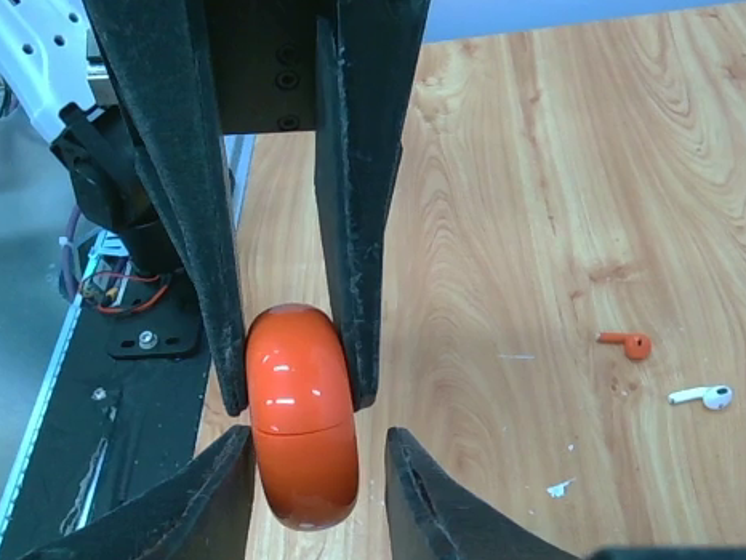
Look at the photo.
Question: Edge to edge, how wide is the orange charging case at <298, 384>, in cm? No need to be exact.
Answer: 2 cm

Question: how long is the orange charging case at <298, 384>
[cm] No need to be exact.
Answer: 4 cm

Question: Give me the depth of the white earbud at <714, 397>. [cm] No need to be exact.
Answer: 36 cm

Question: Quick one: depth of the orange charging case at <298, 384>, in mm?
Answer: 116 mm

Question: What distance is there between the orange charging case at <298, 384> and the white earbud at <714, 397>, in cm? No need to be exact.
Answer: 33 cm

